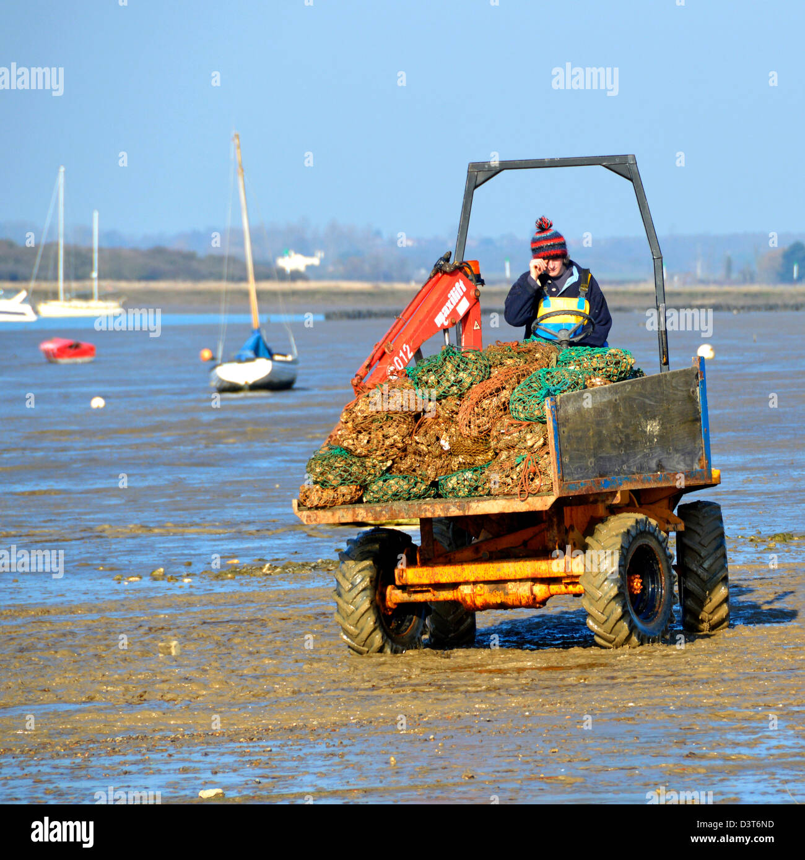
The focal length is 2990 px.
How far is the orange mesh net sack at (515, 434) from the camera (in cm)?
1856.2
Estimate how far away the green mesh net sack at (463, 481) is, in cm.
1864.1
